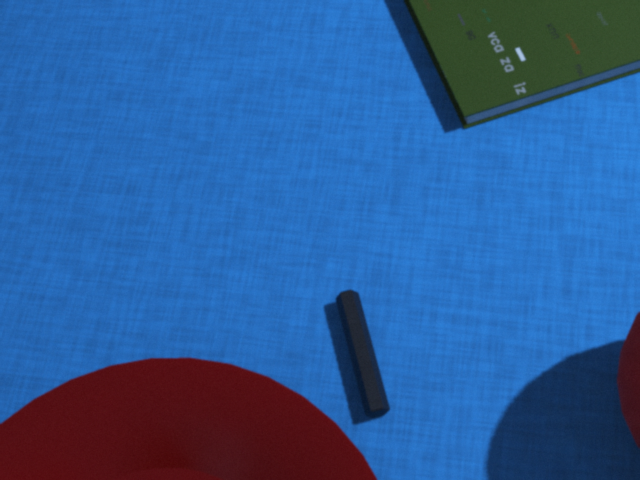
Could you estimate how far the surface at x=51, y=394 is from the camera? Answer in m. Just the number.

0.376

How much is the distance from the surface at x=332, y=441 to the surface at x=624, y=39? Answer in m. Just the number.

0.211

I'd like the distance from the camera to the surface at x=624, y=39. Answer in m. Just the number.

0.431

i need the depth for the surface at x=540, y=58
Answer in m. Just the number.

0.431

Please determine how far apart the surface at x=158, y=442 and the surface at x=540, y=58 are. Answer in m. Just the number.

0.221

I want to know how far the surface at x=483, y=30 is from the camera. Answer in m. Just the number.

0.441

